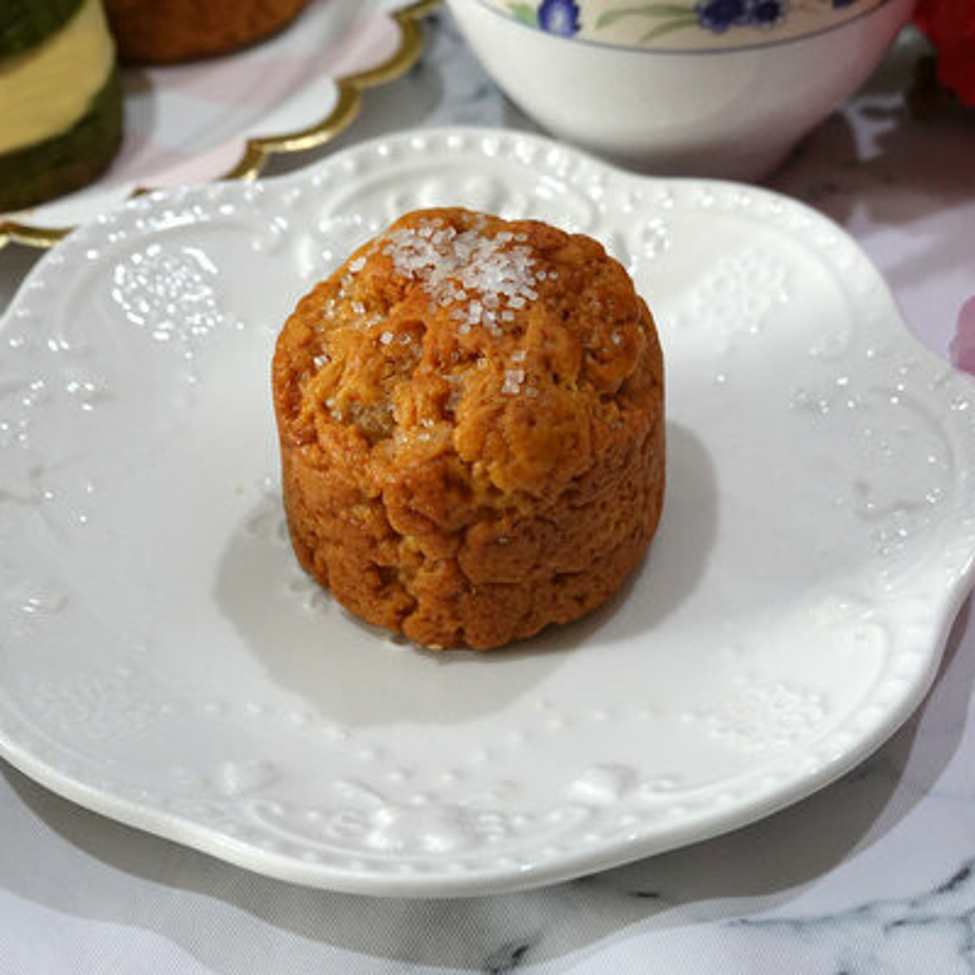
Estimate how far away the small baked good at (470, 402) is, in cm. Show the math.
Edges: (468, 209), (468, 650)
True span ≈ 8.0 cm
Span in pixels = 650 - 209 = 441 px
Focal length ≈ 2680 px
Distance from the camera = focal length × true span / span in pixels = 2680 × 8.0 / 441 = 48.6 cm
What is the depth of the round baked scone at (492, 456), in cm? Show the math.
Edges: (468, 208), (470, 652)
True span ≈ 8.1 cm
Span in pixels = √((470 - 468)² + (652 - 208)²) = 444 px
Distance from the camera = focal length × true span / span in pixels = 2680 × 8.1 / 444 = 48.9 cm
